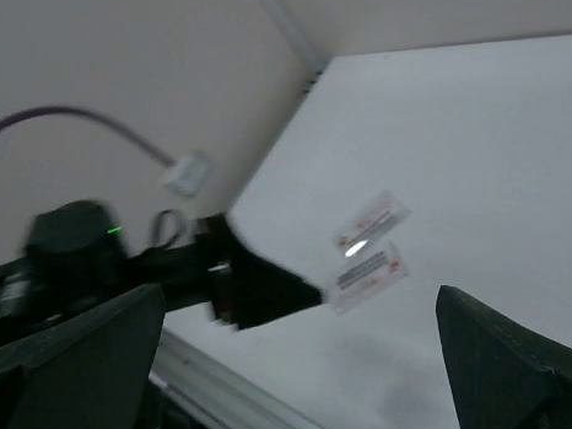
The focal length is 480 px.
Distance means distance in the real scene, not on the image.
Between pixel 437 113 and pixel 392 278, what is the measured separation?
0.315m

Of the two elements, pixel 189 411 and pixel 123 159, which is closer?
pixel 189 411

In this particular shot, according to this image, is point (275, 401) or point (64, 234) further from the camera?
point (275, 401)

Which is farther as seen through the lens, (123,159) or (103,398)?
(123,159)

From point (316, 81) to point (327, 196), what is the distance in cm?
44.3

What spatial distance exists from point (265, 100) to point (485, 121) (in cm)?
51.4

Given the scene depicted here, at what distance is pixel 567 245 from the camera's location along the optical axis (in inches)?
21.47

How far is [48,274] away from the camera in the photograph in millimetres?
385

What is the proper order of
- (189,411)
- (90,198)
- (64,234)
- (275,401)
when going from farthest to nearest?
(90,198) > (189,411) > (275,401) > (64,234)

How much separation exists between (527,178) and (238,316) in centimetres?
44.5

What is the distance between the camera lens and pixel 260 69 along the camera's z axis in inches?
42.21

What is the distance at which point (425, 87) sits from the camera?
34.07 inches

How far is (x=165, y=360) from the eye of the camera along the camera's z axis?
0.837m

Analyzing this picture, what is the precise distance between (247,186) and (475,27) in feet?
1.705

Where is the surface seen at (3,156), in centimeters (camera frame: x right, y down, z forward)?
(-43.0, -8.7, 76.1)

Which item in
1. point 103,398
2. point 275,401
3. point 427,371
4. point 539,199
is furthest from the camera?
point 275,401

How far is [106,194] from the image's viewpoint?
879mm

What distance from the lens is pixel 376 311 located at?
645mm

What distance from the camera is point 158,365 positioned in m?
0.840

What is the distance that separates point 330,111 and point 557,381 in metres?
0.948

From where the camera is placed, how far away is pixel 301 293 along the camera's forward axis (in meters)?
0.432

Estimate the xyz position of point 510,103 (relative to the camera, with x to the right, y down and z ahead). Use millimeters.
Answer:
(345, -170, 726)

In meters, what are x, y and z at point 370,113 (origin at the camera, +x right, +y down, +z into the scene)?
(0.160, -0.190, 0.912)
